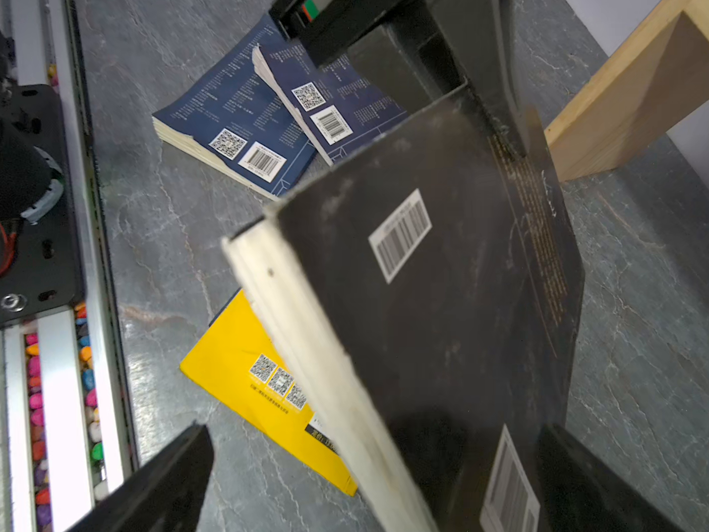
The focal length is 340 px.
The black book seen at [408, 273] is the goal; which way does the navy book seen at [230, 124] move relative to the camera: farther or closer?
Closer.
To bring the black book seen at [408, 273] to the yellow book seen at [233, 364], is the motion to the right or to the left in the image?
Left.
Quick one: is the navy book seen at [230, 124] right or left of the gripper in the frame?
Left.
Looking at the yellow book seen at [233, 364], would the black book seen at [408, 273] have to come closer to the camera or go farther from it to end up there?
Farther.
